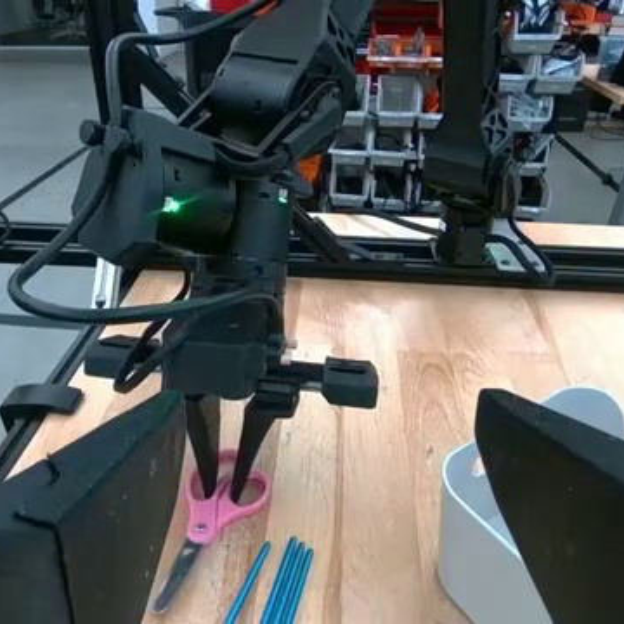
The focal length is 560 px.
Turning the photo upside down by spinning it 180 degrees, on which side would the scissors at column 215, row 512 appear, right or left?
right
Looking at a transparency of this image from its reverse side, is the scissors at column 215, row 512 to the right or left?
right
